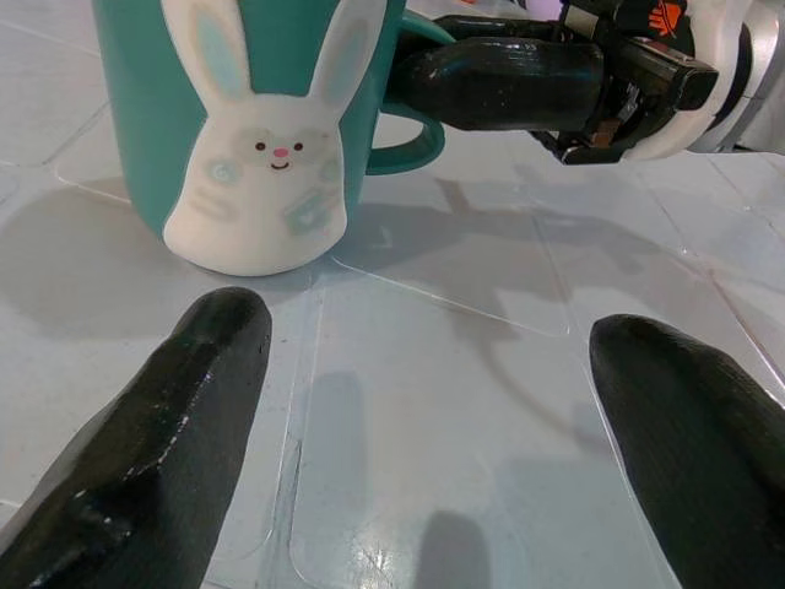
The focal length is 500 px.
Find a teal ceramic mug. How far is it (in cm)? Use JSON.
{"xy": [247, 101], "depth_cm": 11.7}
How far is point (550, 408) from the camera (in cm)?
16.0
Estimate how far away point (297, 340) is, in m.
0.151
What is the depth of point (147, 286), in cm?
15.0
